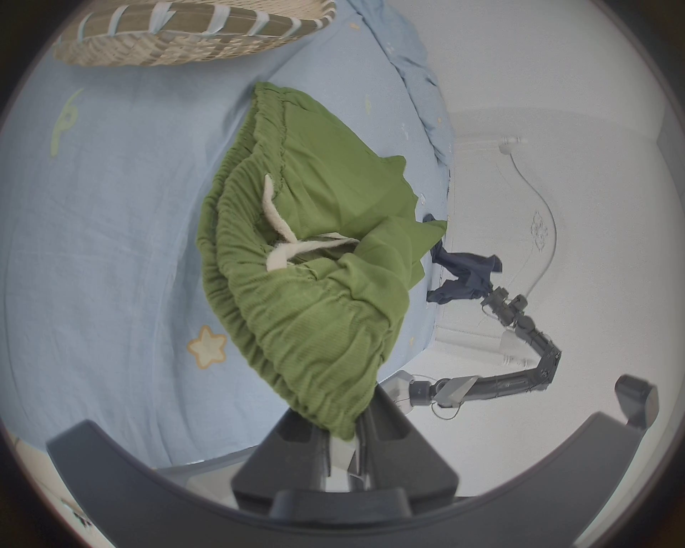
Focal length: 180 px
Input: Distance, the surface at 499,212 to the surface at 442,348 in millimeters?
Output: Approx. 844 mm
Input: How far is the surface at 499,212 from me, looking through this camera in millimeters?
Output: Approx. 833 mm
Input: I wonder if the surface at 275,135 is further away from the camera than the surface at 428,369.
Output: No
